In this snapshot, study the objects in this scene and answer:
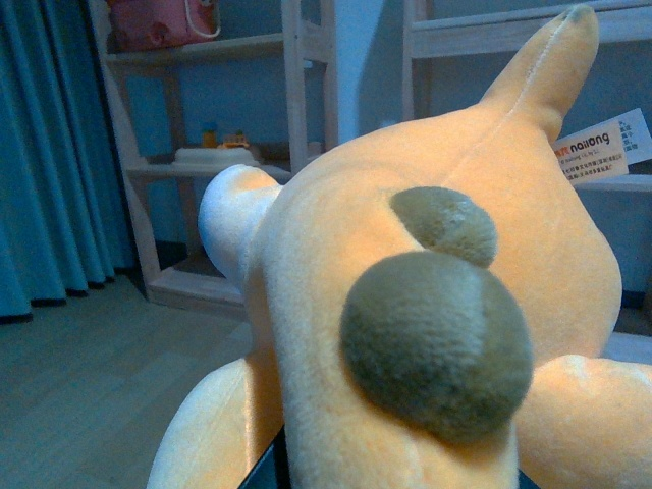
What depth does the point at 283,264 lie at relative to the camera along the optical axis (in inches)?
2.95

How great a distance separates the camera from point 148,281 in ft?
4.559

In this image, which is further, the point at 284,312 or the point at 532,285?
the point at 532,285

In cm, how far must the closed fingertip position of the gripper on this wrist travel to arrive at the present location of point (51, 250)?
155.0

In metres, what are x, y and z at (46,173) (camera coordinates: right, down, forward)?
(-0.895, -0.242, 1.285)

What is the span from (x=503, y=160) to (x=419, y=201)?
75 millimetres

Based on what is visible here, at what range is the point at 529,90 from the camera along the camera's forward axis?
15.4cm

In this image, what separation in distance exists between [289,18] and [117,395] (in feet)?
3.112

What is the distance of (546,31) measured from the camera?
0.521 feet

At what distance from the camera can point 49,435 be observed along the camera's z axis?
33.55 inches

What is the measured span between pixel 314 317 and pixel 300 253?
14 millimetres

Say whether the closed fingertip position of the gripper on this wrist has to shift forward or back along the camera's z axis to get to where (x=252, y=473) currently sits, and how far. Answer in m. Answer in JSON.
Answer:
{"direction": "back", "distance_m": 0.036}

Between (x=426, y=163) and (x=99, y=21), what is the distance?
4.387 feet

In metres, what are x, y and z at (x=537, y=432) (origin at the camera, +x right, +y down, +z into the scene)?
(0.053, 0.046, 0.100)

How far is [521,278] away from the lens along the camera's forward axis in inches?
4.47

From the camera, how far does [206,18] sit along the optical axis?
101.5 cm

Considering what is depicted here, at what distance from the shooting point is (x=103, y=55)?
1140mm

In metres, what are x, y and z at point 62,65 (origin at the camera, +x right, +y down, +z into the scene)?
(-0.849, -0.592, 1.294)

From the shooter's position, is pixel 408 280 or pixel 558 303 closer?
pixel 408 280

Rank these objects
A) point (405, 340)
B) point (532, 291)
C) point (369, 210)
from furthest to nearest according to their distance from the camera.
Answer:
point (532, 291) → point (369, 210) → point (405, 340)

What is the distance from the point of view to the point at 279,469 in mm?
65

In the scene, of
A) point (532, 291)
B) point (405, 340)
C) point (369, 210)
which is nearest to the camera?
point (405, 340)

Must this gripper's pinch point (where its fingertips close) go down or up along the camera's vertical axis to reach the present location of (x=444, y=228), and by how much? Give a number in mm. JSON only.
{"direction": "up", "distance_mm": 26}

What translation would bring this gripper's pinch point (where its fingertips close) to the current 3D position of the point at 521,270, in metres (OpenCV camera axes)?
(0.047, -0.016, 0.014)

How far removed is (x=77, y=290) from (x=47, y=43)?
808mm

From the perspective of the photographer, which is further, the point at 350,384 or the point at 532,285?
the point at 532,285

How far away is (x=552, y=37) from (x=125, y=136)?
130.2cm
